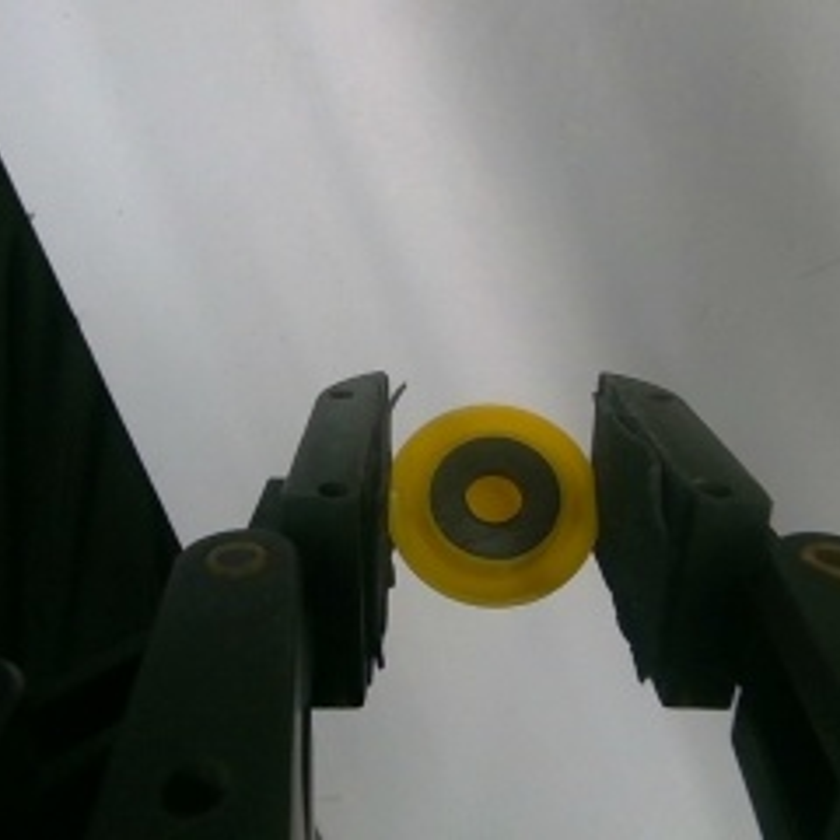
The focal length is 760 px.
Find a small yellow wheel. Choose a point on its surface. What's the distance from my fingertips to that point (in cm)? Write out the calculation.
Where the fingertips would meet: at (493, 464), depth ~ 11.2 cm
Small yellow wheel: at (491, 519), depth ~ 8.9 cm
Forward = object depth - fingertip depth = 8.9 - 11.2 = -2.3 cm
Right of the fingertips ~ -0.2 cm
Down from the fingertips ~ 0.5 cm
Total distance = sqrt(forward**2 + right**2 + down**2) = sqrt((-2.3)**2 + (-0.2)**2 + 0.5**2) = 2.4 cm
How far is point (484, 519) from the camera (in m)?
0.089
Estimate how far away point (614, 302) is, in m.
0.234
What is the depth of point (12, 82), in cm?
24.3
